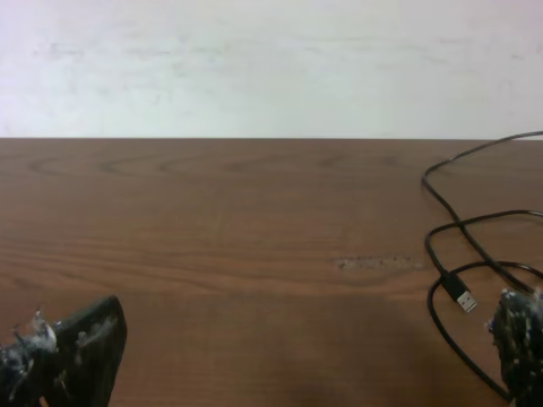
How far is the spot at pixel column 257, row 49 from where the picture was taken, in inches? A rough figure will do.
I'd estimate 22 inches.
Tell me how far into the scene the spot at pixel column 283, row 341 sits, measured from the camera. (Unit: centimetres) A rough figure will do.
About 28 centimetres.
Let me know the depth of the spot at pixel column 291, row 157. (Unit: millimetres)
The spot at pixel column 291, row 157 sits about 556 millimetres away.
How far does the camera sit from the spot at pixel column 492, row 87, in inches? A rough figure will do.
I'd estimate 21 inches.
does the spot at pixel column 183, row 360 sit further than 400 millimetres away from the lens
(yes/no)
No.
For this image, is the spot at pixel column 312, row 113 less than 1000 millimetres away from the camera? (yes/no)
Yes.
